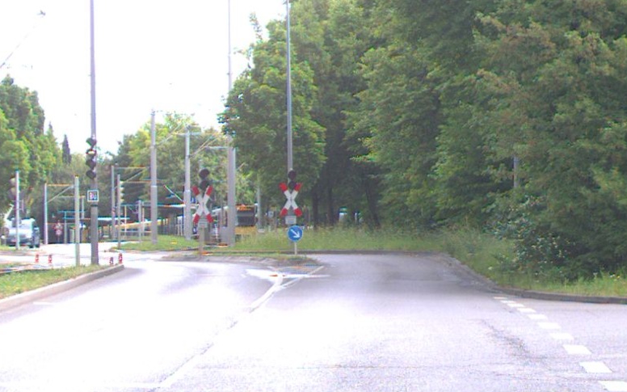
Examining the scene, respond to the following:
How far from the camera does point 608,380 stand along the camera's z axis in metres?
25.0

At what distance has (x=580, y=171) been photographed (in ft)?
175

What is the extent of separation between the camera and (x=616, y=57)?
52.7 metres

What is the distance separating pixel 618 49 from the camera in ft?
174

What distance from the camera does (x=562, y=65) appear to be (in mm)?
53869

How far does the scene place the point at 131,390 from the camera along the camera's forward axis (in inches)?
893

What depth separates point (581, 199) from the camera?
53.3 meters

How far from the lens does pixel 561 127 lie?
2137 inches

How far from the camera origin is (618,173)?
173ft
